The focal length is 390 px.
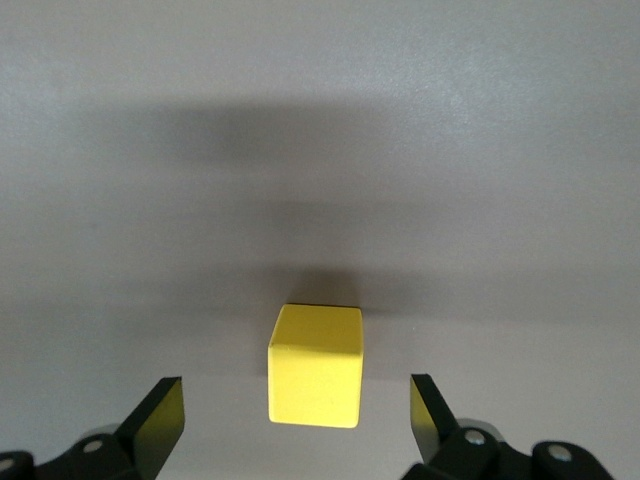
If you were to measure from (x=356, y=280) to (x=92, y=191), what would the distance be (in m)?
0.166

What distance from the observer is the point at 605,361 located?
0.242 metres

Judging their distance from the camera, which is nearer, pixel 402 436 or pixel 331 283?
pixel 331 283

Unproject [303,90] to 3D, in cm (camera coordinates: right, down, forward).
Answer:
(-1.0, -8.0, 20.3)

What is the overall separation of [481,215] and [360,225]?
6.8 centimetres

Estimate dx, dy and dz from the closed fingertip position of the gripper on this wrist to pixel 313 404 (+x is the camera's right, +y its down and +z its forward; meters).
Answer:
(0.006, 0.028, 0.043)

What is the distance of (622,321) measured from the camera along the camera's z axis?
0.232m

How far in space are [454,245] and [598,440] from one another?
0.176 m

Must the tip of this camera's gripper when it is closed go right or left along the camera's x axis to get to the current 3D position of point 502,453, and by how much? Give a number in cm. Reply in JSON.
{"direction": "right", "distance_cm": 5.8}

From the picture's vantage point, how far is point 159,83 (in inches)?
8.13

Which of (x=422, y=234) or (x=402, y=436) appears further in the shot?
(x=402, y=436)

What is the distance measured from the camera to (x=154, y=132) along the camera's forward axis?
0.215m

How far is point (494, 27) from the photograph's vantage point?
0.189 metres

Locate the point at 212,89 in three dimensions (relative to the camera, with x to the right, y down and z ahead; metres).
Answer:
(-0.059, -0.081, 0.206)

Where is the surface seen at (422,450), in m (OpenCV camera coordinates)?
(0.034, 0.072, 0.132)

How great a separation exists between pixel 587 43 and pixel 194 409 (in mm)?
321

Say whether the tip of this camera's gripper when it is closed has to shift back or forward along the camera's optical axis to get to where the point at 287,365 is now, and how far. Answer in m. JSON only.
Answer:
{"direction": "forward", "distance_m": 0.037}

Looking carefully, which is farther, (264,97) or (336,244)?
(336,244)

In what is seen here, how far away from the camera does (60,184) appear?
228 millimetres

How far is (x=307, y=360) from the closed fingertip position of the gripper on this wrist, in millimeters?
35

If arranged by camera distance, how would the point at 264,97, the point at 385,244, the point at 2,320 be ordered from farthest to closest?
1. the point at 2,320
2. the point at 385,244
3. the point at 264,97

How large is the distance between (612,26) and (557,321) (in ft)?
0.528

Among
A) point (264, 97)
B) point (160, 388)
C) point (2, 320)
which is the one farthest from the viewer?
point (2, 320)

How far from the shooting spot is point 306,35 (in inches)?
7.68

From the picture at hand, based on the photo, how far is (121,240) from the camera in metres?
0.237

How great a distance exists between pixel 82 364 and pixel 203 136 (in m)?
0.184

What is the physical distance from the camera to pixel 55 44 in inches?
8.02
